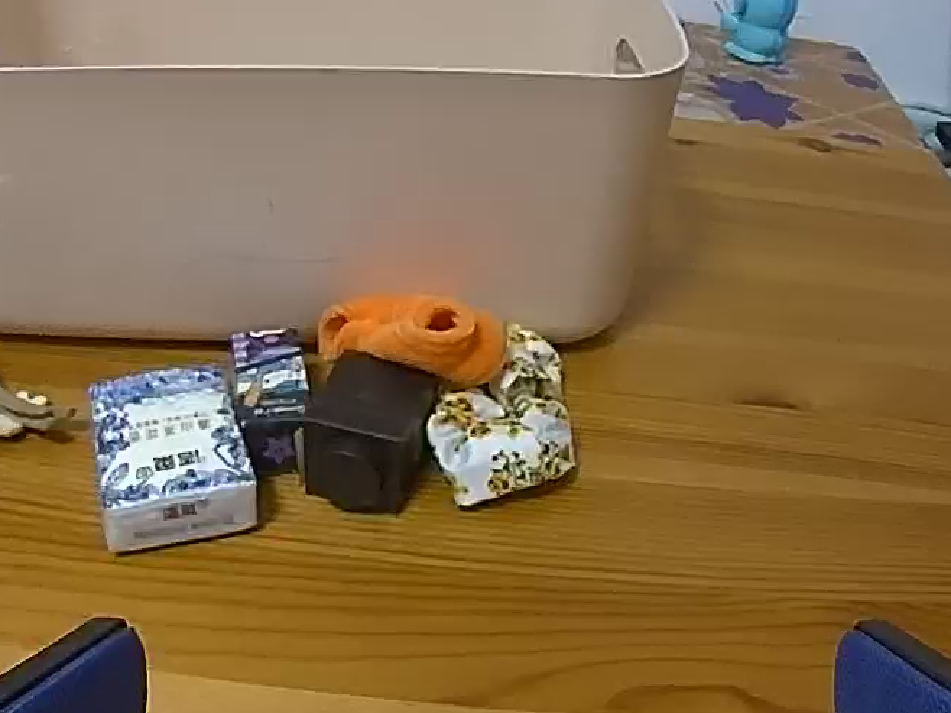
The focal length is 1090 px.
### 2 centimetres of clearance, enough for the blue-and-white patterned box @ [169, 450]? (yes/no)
no

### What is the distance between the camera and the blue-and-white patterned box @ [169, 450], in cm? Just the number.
31.8

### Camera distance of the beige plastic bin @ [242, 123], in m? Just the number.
0.329

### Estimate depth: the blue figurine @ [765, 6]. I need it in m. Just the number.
0.689

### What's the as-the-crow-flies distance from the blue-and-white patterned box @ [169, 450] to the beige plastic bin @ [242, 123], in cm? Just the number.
10.4

